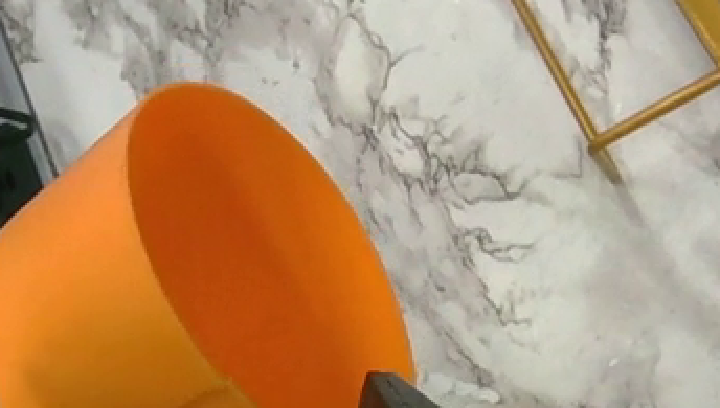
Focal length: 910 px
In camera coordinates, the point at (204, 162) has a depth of 0.19 m.
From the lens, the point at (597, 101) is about 0.41 m away.
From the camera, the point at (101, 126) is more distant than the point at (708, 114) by 0.16 m.
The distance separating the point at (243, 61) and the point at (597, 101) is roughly 0.19 m.
